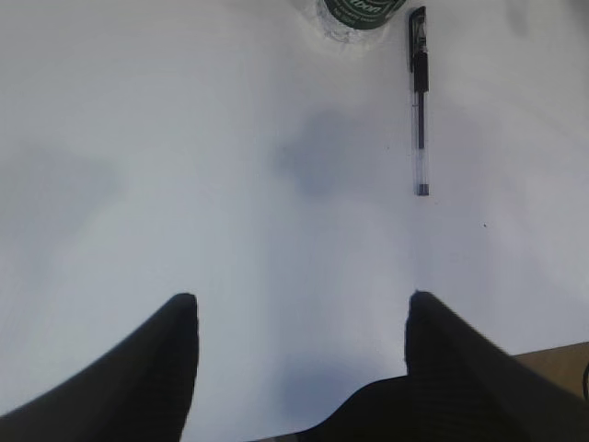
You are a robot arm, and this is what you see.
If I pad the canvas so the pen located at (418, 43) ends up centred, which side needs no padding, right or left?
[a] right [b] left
[b]
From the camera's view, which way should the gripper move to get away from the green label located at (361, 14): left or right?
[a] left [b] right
[a]
